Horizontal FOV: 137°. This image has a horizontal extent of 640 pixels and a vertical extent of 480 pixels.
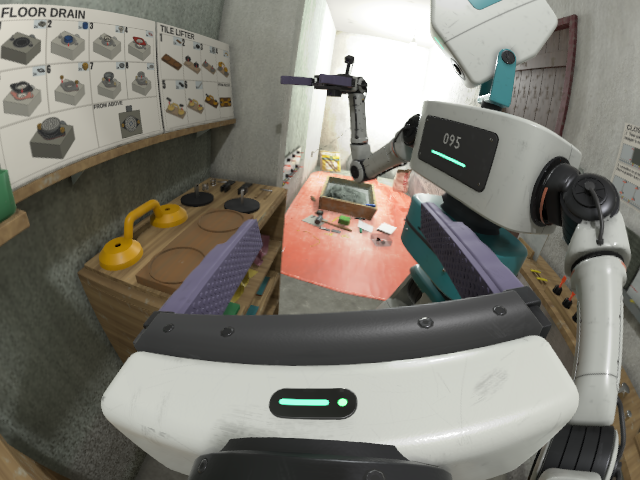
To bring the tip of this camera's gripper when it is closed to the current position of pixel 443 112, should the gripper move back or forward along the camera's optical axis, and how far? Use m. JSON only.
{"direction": "forward", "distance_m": 0.212}

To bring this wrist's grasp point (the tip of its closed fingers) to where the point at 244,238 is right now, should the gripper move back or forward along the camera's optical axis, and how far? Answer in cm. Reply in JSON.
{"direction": "back", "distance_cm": 2.6}

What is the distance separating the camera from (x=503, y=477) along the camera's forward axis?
2.230 ft

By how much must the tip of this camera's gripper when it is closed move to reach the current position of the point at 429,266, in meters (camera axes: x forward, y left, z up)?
(0.287, -0.200, -0.064)

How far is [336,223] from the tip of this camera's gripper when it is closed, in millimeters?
2536

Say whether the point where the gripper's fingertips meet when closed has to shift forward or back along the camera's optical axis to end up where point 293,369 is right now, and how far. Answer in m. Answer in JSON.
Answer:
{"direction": "back", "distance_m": 0.147}

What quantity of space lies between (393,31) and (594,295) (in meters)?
4.340

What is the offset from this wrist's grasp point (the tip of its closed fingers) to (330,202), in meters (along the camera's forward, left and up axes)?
(2.729, -0.101, 0.402)

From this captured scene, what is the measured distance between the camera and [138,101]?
0.444m

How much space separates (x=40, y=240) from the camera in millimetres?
327

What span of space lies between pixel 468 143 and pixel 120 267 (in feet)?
2.333

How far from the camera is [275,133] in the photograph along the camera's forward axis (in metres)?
0.947

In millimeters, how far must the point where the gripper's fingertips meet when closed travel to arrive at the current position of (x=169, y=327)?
151

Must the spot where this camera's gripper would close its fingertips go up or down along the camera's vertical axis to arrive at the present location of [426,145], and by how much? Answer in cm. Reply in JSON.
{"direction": "up", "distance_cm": 17.5}

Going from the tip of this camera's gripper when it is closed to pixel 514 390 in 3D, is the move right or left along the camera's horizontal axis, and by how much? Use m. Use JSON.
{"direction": "right", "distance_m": 0.027}

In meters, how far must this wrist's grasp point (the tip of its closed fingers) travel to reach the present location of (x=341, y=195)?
3.002

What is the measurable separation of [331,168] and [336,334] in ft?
15.028

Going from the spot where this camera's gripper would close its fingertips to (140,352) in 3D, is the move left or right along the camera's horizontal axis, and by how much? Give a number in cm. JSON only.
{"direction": "left", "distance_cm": 7.3}

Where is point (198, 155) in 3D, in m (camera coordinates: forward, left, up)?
(0.924, 0.467, 0.325)

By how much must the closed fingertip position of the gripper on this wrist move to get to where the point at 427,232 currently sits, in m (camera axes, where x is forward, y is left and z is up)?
(-0.025, -0.062, -0.007)
